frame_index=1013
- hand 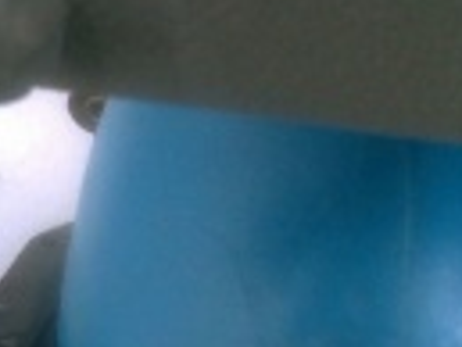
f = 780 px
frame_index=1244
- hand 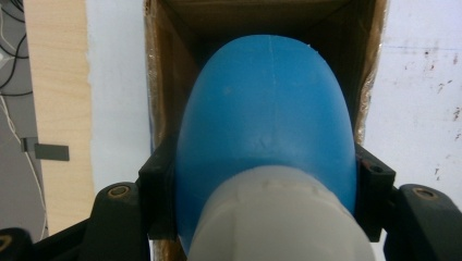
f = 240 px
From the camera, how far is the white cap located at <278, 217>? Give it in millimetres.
48 mm
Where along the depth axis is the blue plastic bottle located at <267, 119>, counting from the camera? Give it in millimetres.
68 mm
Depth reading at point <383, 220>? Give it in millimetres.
74 mm
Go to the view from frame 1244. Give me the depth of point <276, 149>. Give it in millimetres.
66 mm
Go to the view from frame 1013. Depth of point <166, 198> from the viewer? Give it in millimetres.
71 mm
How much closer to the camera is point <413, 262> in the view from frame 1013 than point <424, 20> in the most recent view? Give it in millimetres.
182 mm
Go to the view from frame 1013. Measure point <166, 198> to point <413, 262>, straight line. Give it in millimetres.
23 mm
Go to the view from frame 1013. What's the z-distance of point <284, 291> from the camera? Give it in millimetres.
65 mm
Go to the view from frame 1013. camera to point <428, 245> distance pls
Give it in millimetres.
65 mm
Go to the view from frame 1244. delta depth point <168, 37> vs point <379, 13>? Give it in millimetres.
23 mm
